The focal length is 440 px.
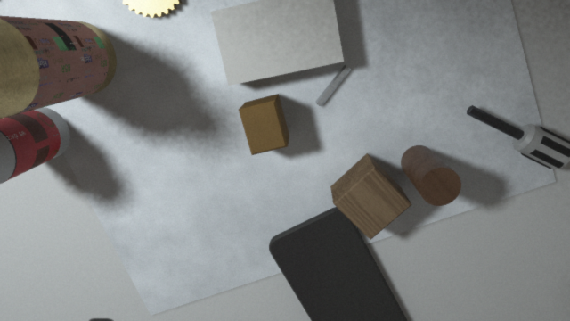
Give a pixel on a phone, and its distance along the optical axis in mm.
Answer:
(334, 271), 377 mm

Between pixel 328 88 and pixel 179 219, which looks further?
pixel 179 219

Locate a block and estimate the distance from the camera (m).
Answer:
(264, 124), 0.312 m

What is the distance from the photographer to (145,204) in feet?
1.237

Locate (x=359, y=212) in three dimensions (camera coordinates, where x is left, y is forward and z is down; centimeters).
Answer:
(-5.6, 32.6, 3.9)

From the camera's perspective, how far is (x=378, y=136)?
1.153ft

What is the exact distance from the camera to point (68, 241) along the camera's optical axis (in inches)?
15.47

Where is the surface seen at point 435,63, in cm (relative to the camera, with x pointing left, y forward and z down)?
(-11.5, 33.4, -7.4)

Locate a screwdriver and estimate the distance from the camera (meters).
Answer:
(530, 140), 0.323 meters

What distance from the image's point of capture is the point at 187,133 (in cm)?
35.8

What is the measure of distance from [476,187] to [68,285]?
1.229 feet

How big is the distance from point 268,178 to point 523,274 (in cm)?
23.8

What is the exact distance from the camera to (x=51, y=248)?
1.299ft

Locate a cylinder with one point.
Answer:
(430, 176)

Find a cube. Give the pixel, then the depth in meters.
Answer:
(369, 196), 0.322 meters

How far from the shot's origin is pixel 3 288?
0.410 meters

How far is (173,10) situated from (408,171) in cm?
21.7

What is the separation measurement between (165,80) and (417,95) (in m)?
0.200

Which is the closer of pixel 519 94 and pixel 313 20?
pixel 313 20

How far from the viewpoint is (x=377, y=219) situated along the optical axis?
327 mm

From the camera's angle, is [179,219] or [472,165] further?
[179,219]

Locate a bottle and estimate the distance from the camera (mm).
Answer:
[51, 62], 256 mm

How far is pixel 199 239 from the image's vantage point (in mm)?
384
